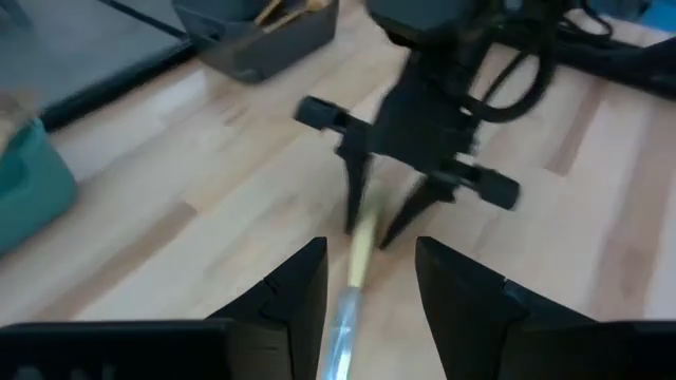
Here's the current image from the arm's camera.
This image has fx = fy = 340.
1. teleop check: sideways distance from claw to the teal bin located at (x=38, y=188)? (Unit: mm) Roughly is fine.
265 millimeters left
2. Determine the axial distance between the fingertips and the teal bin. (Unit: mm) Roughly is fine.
171 millimeters
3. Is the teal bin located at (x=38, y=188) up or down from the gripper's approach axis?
down
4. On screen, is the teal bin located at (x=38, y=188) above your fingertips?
yes
